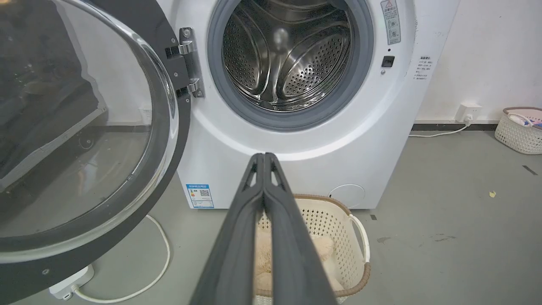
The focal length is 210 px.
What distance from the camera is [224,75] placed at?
452mm

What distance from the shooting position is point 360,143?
1.709ft

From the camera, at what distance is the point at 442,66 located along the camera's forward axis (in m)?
0.924

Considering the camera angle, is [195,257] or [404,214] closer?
[195,257]

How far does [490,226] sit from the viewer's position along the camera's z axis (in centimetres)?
63.6

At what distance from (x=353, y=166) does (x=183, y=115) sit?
1.465 feet

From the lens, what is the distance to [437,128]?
3.606 feet

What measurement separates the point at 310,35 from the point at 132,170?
68.2 cm

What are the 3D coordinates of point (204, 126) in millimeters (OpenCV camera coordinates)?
(-158, -51, 507)

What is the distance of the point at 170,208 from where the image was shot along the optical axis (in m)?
0.733

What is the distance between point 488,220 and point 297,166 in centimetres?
69.4

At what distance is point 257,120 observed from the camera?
0.517m

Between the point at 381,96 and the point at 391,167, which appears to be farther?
the point at 391,167

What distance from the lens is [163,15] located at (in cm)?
33.6

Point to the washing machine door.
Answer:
(84, 127)

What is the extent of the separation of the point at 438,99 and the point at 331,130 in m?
0.879

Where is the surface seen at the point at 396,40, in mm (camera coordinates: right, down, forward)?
(253, -215, 403)

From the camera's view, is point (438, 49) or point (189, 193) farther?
point (189, 193)
